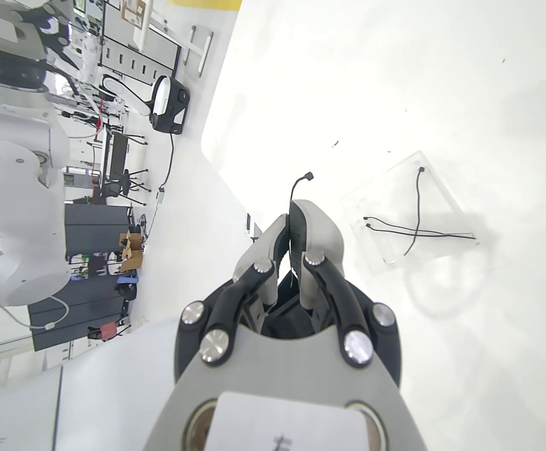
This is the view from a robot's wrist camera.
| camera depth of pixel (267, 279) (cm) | 8.2 |
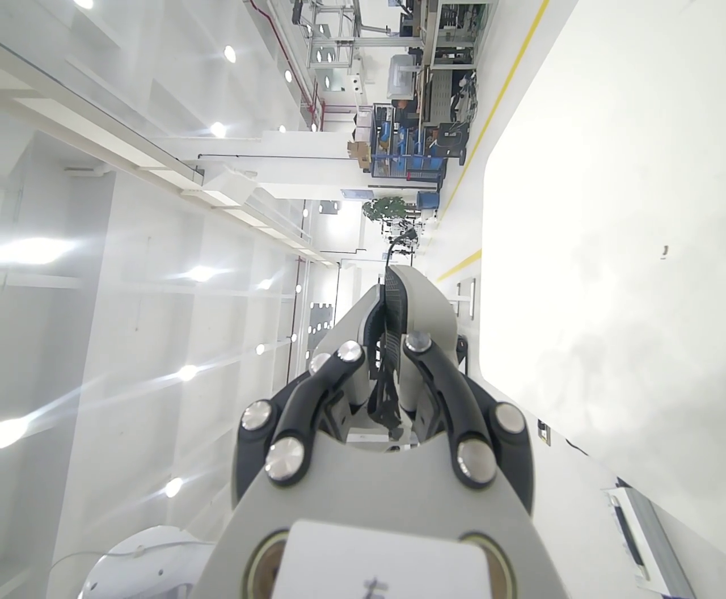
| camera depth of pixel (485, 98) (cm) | 296.6 |
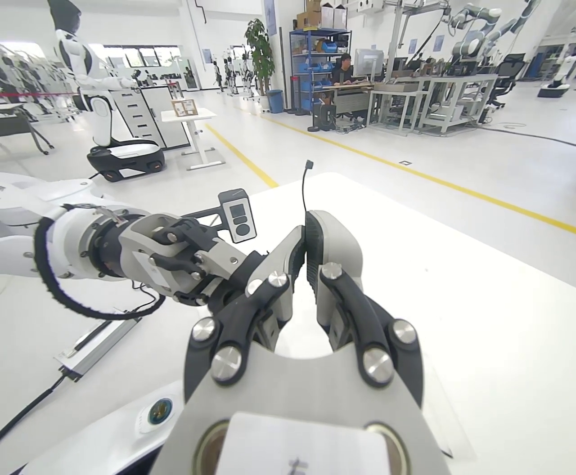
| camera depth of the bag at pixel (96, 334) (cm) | 93.1 |
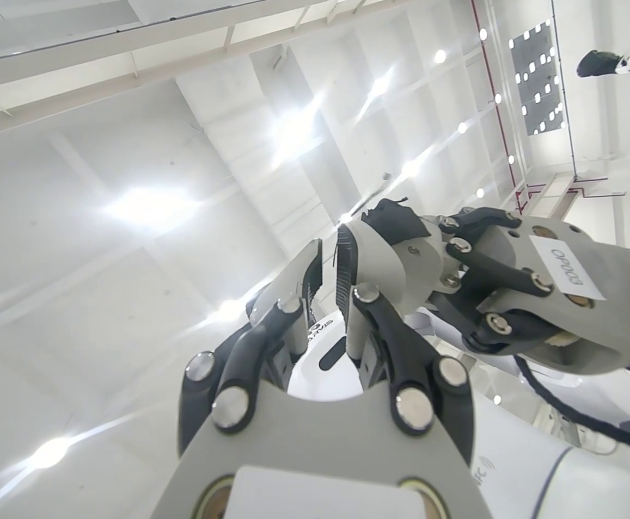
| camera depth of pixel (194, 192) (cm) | 241.5 |
